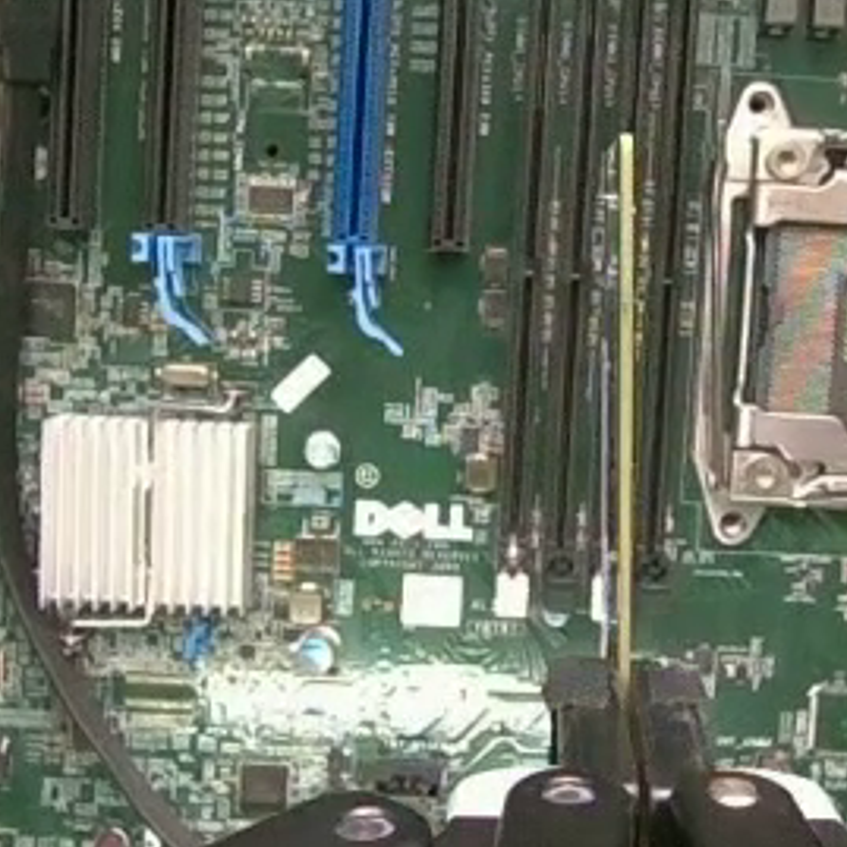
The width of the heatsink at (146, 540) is 45 mm.
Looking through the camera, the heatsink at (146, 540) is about 270 mm away.
